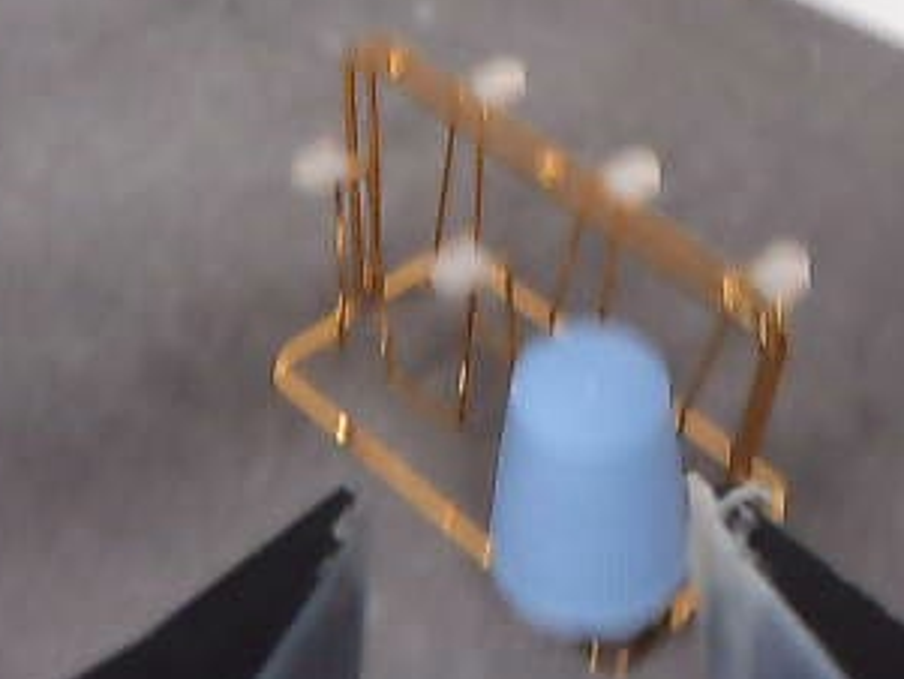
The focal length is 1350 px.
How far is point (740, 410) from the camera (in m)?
0.66
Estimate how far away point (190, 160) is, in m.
0.74
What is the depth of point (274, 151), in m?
0.75
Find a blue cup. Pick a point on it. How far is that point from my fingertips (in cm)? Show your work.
Where the fingertips would meet: pixel (554, 521), depth ≈ 13.4 cm
Blue cup: pixel (587, 497), depth ≈ 46.2 cm
Ahead = object depth - fingertip depth = 46.2 - 13.4 = 32.8 cm
Right of the fingertips ≈ 1.1 cm
Down from the fingertips ≈ 5.5 cm
Distance = √(ahead² + right² + down²) = √(32.8² + 1.1² + 5.5²) = 33.3 cm
